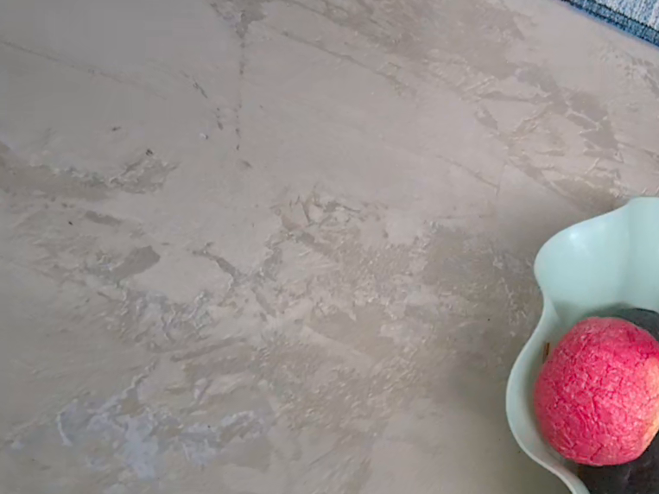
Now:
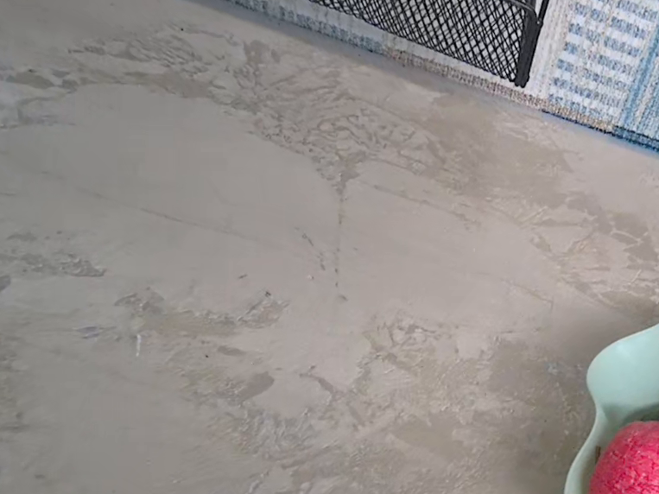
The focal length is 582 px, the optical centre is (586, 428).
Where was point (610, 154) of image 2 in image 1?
[567, 22]
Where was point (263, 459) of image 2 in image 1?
[148, 348]
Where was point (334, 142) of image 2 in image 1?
out of view
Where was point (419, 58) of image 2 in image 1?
out of view
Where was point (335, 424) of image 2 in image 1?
[238, 312]
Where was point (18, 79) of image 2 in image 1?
out of view
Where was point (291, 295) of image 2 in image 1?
[179, 156]
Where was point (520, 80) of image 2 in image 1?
out of view
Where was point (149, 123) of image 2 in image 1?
out of view
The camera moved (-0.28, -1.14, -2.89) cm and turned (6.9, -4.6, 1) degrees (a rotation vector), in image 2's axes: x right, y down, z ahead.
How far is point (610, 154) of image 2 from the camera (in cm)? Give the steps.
Match in image 1: (567, 22)
Lens distortion: small, but non-square pixels can throw off triangulation
Depth by eye ~ 48.7 cm
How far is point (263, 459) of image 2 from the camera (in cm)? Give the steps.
Match in image 1: (148, 348)
Lens distortion: small
Corrected for the turn = (148, 348) rotated by (-6.9, 4.6, -1) degrees = (220, 428)
Disparity in x = 220 - 263 = -43 px
Pixels from centre = 220 - 586 = -366 px
Depth = (focal length * move right - pixels from centre * move ahead) / disparity = (582 * (-0.28) - (-366) * (-2.89)) / (-43) = (-162.96 - 1057.74) / (-43) = -1220.7 / (-43) = 28.4 cm
